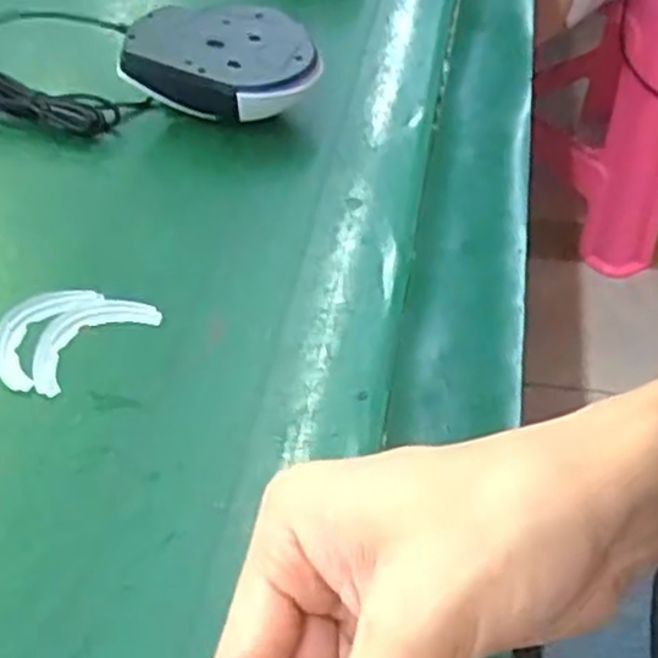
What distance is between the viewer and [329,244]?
433 mm

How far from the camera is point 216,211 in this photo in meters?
0.46

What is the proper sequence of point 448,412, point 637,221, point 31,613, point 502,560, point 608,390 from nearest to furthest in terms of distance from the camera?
point 502,560
point 31,613
point 448,412
point 608,390
point 637,221

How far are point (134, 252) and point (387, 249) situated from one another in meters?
0.13

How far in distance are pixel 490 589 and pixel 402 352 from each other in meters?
0.18

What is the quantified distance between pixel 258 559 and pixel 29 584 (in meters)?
0.12

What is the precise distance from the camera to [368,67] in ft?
1.83

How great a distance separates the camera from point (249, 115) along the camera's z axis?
496mm

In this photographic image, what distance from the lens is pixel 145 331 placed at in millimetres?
397

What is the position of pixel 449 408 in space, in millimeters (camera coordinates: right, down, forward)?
(49, 32, 360)

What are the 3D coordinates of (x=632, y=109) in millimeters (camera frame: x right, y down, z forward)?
(461, -334, 1368)

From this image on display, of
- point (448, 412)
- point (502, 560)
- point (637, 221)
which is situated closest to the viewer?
point (502, 560)

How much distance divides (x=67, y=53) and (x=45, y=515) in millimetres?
306

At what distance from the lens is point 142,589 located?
1.012 ft

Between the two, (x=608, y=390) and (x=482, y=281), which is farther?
(x=608, y=390)

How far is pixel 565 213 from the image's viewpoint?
5.136ft

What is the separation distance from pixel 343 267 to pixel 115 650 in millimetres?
200

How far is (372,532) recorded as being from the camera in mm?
223

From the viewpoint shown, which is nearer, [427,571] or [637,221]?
[427,571]

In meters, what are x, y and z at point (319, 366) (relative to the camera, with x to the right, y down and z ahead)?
(-0.004, 0.016, 0.380)

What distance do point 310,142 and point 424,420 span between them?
0.682ft

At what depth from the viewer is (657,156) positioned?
55.49 inches

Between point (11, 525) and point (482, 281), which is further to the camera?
point (482, 281)
